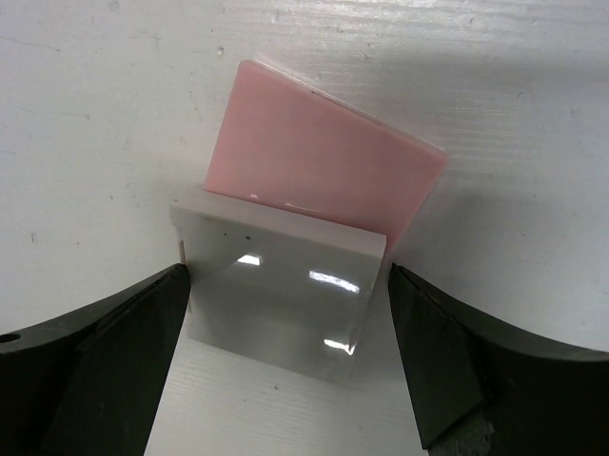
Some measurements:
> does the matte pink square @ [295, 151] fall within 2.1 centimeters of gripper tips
no
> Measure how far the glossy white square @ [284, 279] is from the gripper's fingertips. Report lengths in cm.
0.4
